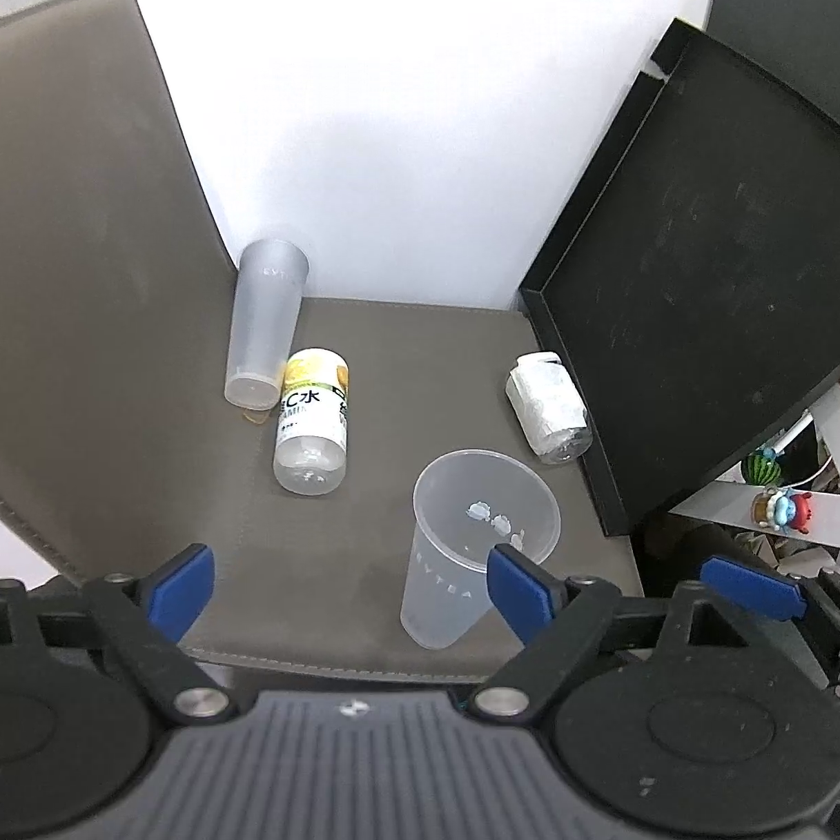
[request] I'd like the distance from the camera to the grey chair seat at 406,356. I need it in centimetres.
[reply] 56.9 centimetres
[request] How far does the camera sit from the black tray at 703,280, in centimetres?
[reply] 37.9 centimetres
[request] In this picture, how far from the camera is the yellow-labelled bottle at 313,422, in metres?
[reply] 0.439 metres
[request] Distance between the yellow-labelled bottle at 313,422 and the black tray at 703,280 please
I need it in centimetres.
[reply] 38.6 centimetres
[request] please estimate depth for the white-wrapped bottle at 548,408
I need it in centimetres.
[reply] 47.5 centimetres
